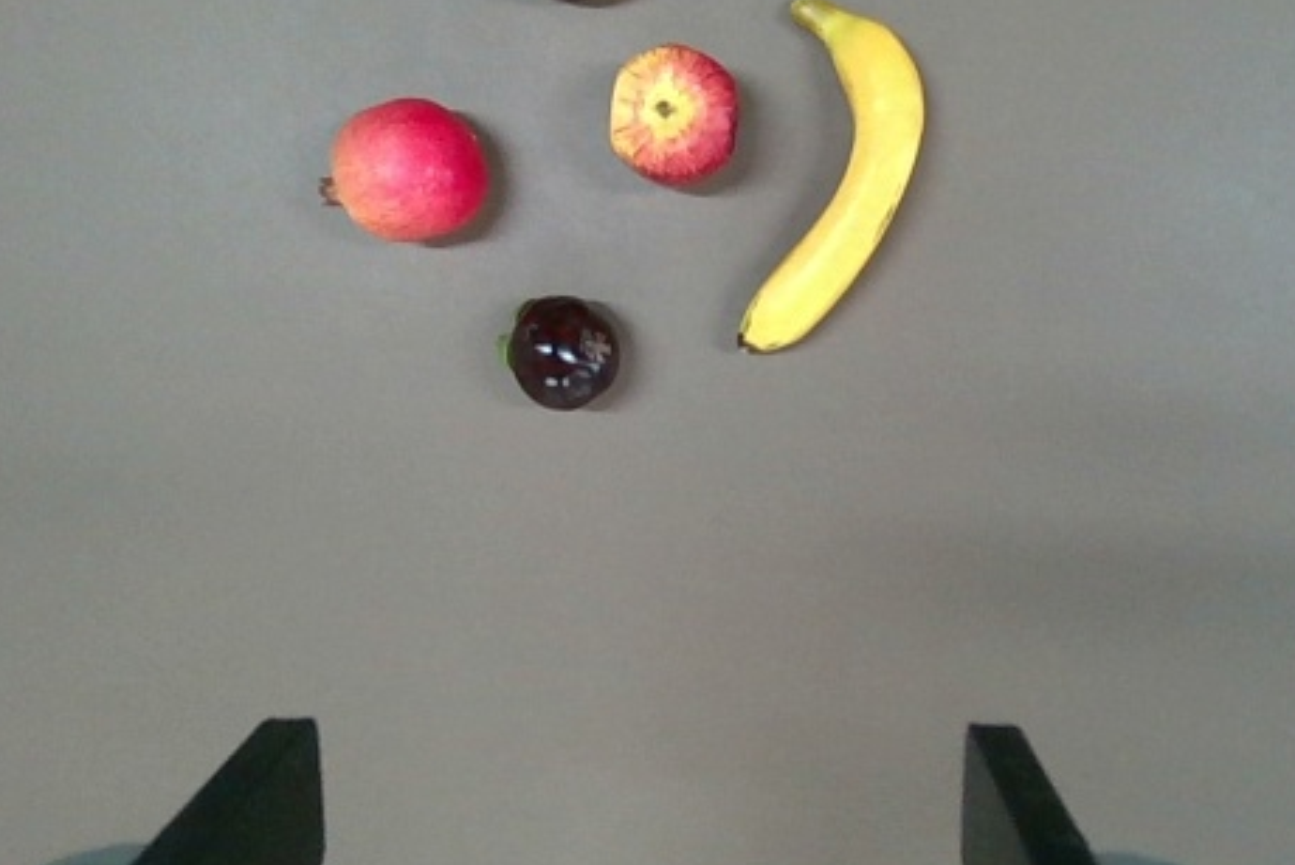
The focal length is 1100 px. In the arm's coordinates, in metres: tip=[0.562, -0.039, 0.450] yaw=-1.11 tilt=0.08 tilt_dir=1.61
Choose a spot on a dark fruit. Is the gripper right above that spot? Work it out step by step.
Dark fruit: pixel (561, 347)
Spot straight below the gripper: (753, 432)
Error right in the image: about -0.096 m
Error up in the image: about 0.051 m
Image right, in the arm's axes = (cos(yaw), sin(yaw)) = (cos(-1.11), sin(-1.11)) = (0.445, -0.896)
Image up, in the arm's axes = (-sin(yaw), cos(yaw)) = (0.896, 0.445)
Move = error right * image right + error up * image up = -0.096 * (0.445, -0.896) + 0.051 * (0.896, 0.445) = (0.003, 0.109) m
Goal = tip + move = (0.562, -0.039) + (0.003, 0.109) = (0.565, 0.070) m
Distance to move = sqrt(0.003^2 + 0.109^2) = 0.109 m
Lined up (within 0.02 m)? 0.109 >= 0.02, so no
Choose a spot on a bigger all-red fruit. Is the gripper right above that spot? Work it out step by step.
Bigger all-red fruit: pixel (409, 170)
Spot straight below the gripper: (753, 432)
Error right in the image: about -0.168 m
Error up in the image: about 0.144 m
Image right, in the arm's axes = (cos(yaw), sin(yaw)) = (cos(-1.11), sin(-1.11)) = (0.445, -0.896)
Image up, in the arm's axes = (-sin(yaw), cos(yaw)) = (0.896, 0.445)
Move = error right * image right + error up * image up = -0.168 * (0.445, -0.896) + 0.144 * (0.896, 0.445) = (0.054, 0.215) m
Goal = tip + move = (0.562, -0.039) + (0.054, 0.215) = (0.616, 0.176) m
Distance to move = sqrt(0.054^2 + 0.215^2) = 0.222 m
Lined up (within 0.02 m)? 0.222 >= 0.02, so no
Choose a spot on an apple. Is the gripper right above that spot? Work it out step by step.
Apple: pixel (674, 131)
Spot straight below the gripper: (753, 432)
Error right in the image: about -0.033 m
Error up in the image: about 0.158 m
Image right, in the arm's axes = (cos(yaw), sin(yaw)) = (cos(-1.11), sin(-1.11)) = (0.445, -0.896)
Image up, in the arm's axes = (-sin(yaw), cos(yaw)) = (0.896, 0.445)
Move = error right * image right + error up * image up = -0.033 * (0.445, -0.896) + 0.158 * (0.896, 0.445) = (0.127, 0.100) m
Goal = tip + move = (0.562, -0.039) + (0.127, 0.100) = (0.689, 0.061) m
Distance to move = sqrt(0.127^2 + 0.100^2) = 0.162 m
Lined up (within 0.02 m)? 0.162 >= 0.02, so no
